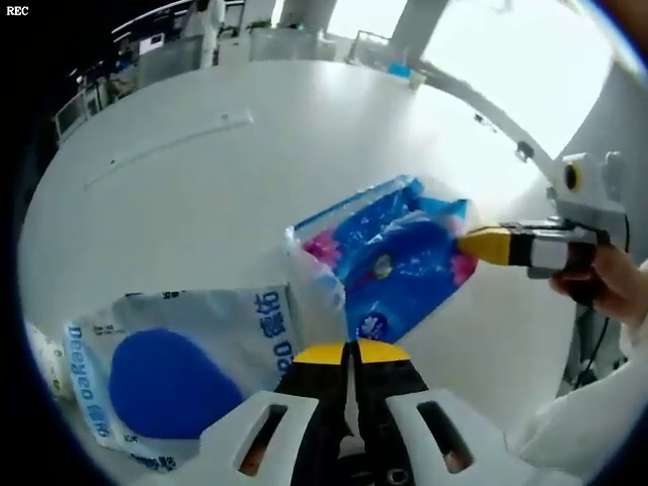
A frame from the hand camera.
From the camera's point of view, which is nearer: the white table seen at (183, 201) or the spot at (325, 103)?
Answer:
The white table seen at (183, 201)
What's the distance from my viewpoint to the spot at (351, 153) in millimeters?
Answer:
250 mm
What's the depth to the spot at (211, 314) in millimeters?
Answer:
108 mm
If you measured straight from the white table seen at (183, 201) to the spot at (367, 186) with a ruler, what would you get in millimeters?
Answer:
186 mm
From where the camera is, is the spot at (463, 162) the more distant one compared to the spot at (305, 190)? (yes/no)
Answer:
Yes
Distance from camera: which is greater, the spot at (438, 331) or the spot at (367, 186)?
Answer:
The spot at (367, 186)
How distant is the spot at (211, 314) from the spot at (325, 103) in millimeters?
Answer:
381 mm
